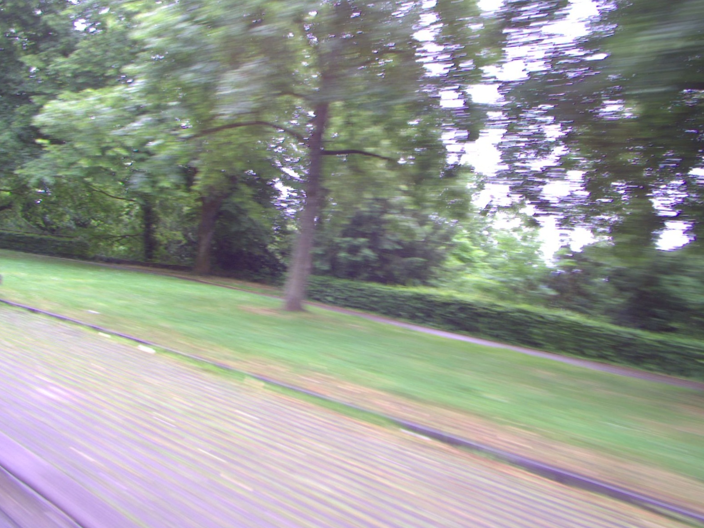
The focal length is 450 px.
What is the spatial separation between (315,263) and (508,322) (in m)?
9.88

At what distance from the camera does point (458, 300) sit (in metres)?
15.8

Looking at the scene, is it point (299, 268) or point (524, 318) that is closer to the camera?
point (299, 268)

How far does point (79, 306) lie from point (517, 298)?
48.3ft

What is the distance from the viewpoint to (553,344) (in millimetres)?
14038

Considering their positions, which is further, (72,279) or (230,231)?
(230,231)

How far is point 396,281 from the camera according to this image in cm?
2031

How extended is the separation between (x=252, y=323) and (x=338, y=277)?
1137cm

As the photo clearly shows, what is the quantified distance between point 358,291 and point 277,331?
10150 mm

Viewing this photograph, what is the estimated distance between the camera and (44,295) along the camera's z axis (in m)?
9.68

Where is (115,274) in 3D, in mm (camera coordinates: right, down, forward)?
(-8804, 404, 16864)

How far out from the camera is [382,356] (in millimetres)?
6846

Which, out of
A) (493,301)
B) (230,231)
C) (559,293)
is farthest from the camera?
(230,231)

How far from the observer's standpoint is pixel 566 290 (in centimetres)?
1768

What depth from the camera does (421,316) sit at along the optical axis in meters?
16.5

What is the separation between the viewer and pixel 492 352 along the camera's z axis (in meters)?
10.4

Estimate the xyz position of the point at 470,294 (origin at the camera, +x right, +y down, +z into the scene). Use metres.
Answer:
(4.54, 1.13, 16.85)

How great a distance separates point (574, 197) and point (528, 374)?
584 cm

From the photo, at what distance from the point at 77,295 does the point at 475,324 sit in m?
11.8

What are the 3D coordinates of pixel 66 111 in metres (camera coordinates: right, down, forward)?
(-5.18, -2.67, 8.35)

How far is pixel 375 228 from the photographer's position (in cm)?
1851

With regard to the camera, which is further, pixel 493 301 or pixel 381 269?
pixel 381 269

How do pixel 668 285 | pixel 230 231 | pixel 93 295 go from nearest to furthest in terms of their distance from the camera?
pixel 93 295 < pixel 668 285 < pixel 230 231
